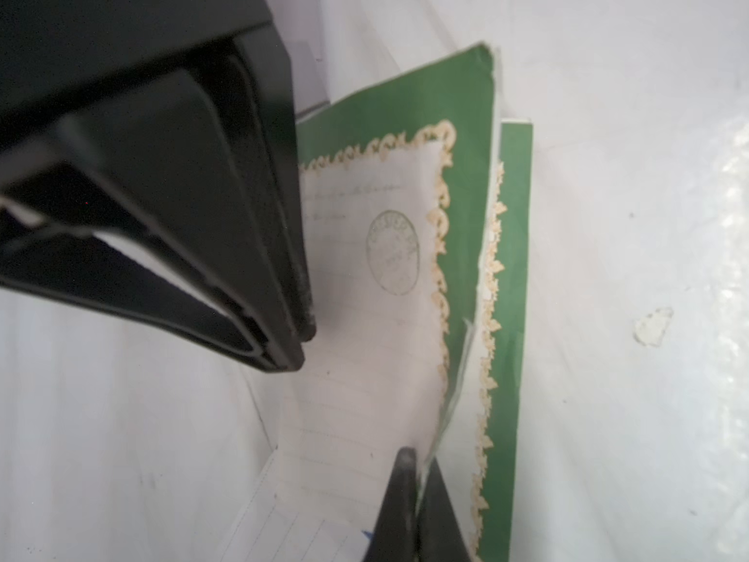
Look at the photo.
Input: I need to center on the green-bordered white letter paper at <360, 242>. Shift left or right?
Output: The answer is left.
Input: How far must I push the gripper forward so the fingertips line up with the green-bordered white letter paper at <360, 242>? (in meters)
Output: Approximately 0.033 m.
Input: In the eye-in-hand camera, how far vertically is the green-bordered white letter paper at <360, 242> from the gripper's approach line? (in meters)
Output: Approximately 0.053 m up.
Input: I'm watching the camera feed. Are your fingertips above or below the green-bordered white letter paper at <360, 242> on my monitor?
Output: The fingertips appear below the green-bordered white letter paper at <360, 242> in the camera image.
